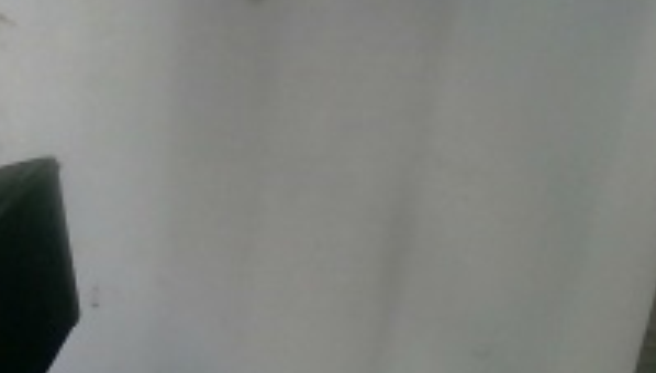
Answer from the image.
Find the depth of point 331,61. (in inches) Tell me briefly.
The camera sees point 331,61 at a depth of 10.2 in.
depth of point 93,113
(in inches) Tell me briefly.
In camera coordinates, point 93,113 has a depth of 10.9 in.
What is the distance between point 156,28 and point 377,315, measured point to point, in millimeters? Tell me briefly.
Point 156,28 and point 377,315 are 140 mm apart.
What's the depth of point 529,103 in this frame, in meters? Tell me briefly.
Relative to the camera, point 529,103 sits at a depth of 0.256 m.
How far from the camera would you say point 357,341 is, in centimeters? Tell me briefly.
Point 357,341 lies at roughly 29.4 cm from the camera.
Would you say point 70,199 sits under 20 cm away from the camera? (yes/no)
No
